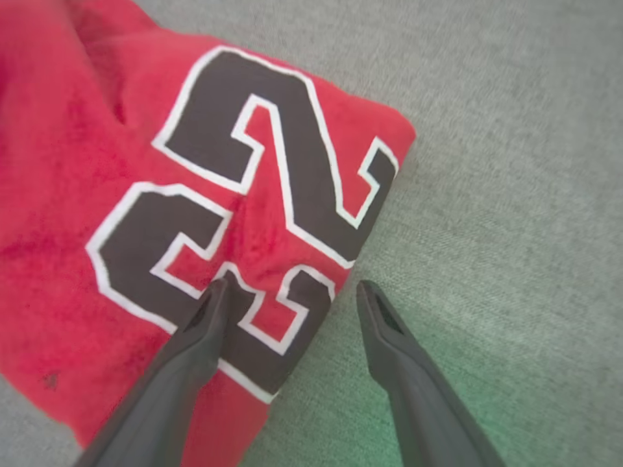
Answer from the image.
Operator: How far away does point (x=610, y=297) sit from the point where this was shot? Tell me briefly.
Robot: Looks like 10.9 cm.
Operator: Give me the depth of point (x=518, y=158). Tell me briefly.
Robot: Looks like 12.3 cm.
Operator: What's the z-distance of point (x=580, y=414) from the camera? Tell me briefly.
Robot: Maybe 10.2 cm.
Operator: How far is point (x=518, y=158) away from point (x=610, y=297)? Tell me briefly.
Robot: Somewhere around 5.5 cm.
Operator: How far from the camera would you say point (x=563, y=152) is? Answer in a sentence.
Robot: I'd say 12.3 cm.
